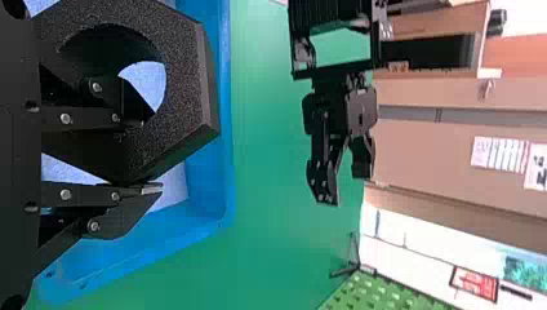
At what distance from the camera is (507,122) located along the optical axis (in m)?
1.903

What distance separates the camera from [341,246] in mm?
977

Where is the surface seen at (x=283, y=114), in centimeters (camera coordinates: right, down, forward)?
(1.9, -9.7, 63.0)

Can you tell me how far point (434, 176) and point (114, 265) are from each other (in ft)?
7.697

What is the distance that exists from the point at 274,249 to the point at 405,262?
3.120ft

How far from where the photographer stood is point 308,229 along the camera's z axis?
0.793 meters

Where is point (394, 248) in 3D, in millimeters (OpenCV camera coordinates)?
(626, 478, 1454)

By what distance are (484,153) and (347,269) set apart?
5.289 ft

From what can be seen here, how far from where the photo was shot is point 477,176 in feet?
6.469

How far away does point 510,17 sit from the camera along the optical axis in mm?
2045

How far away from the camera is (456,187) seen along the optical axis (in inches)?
81.37

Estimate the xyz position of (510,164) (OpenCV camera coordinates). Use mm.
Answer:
(1584, 48, 1854)

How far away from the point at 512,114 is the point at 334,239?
1806mm

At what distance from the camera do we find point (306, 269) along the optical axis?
32.08 inches

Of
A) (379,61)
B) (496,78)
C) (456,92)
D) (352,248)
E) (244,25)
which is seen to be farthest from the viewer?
(456,92)

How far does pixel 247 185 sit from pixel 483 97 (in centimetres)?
212.3

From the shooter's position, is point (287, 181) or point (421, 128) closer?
point (287, 181)

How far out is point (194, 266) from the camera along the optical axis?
507 mm

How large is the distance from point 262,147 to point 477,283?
4.016 ft

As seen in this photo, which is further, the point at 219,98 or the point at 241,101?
the point at 241,101

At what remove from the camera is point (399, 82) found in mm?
2327

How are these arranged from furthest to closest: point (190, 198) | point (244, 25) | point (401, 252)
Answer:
point (401, 252) → point (244, 25) → point (190, 198)

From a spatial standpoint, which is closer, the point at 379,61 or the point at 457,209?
the point at 379,61
